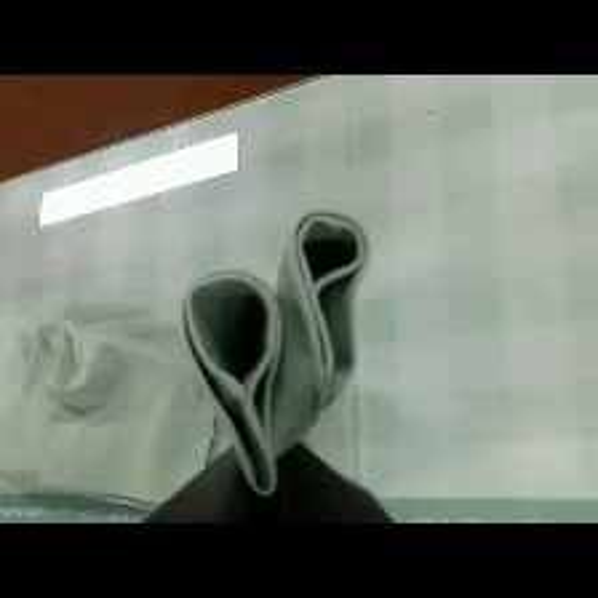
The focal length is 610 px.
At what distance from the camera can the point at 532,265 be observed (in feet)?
1.38

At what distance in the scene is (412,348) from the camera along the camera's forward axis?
17.78 inches

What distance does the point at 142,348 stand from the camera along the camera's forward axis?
0.57 meters

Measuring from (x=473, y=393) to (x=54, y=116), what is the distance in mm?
510

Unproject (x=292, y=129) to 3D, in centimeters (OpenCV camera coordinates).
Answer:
(2.9, -18.0, 54.3)

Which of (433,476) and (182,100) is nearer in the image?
(433,476)

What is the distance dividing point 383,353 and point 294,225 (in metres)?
0.14

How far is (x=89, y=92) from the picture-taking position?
63.3 cm

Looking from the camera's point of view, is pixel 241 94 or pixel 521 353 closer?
pixel 521 353

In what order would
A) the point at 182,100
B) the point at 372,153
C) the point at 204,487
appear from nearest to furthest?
the point at 204,487
the point at 372,153
the point at 182,100

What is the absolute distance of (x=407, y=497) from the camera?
433 millimetres

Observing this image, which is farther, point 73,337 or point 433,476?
point 73,337

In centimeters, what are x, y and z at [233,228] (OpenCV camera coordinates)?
(-2.3, -9.4, 55.1)

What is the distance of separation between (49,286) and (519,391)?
474 mm

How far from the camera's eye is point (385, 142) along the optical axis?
49.4 centimetres

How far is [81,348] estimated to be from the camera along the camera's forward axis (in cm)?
59.7

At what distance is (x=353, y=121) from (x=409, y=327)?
0.609 feet

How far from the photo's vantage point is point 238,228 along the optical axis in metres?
0.55

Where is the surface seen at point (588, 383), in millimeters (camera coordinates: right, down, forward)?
(211, 32, 393)

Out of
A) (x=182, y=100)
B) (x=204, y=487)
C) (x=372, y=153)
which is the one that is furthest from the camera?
(x=182, y=100)

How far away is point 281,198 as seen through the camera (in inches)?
20.96

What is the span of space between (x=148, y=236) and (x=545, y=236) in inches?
13.95

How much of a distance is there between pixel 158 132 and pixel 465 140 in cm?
31.1
